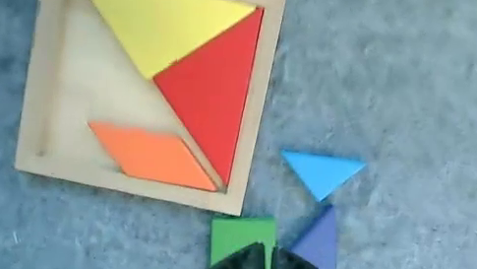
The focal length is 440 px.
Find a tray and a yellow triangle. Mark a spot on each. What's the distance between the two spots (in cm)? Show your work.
Tray: pixel (37, 76), depth ~ 22.8 cm
Yellow triangle: pixel (155, 17), depth ~ 22.6 cm
Offset in the image plane ~ 6.8 cm
Depth offset = 22.8 - 22.6 = 0.2 cm
Straight-line distance = sqrt(offset in the image plane**2 + depth offset**2) = sqrt(6.8**2 + 0.2**2) = 6.8 cm
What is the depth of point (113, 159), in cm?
24.0
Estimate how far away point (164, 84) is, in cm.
23.0
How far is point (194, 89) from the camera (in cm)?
23.1
